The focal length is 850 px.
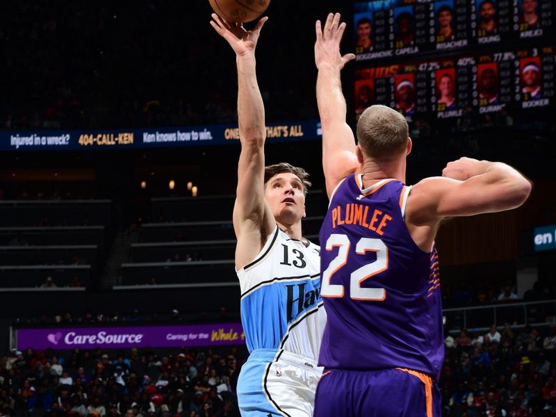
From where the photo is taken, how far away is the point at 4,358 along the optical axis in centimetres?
2255

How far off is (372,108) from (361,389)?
122cm

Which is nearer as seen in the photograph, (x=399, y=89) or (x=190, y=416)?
(x=190, y=416)

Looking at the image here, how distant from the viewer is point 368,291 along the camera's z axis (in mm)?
3611

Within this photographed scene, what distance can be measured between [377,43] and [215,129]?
31.8ft

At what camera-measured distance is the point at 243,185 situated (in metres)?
5.01

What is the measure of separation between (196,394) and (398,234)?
52.6 ft

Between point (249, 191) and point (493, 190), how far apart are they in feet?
6.50

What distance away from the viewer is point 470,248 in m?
27.6

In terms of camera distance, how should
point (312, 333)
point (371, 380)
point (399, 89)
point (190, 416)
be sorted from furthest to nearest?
point (399, 89) > point (190, 416) > point (312, 333) > point (371, 380)

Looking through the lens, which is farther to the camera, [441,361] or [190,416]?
[190,416]

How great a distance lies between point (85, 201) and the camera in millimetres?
31516

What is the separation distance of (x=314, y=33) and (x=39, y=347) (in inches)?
563

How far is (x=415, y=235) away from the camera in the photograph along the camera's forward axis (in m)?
3.58

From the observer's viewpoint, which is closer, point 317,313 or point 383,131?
point 383,131

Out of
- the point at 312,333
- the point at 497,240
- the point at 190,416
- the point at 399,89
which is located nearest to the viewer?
the point at 312,333

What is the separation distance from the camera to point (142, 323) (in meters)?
25.0

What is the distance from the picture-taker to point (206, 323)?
24.7 meters

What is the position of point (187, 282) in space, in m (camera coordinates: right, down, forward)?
(-2.98, 2.43, 27.73)

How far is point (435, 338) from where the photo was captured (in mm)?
3662

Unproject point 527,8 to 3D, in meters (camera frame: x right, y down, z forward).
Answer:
(5.86, -4.69, 19.83)

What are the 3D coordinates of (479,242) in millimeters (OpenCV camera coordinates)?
(6548, 1116, 27406)

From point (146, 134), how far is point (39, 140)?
12.7 feet
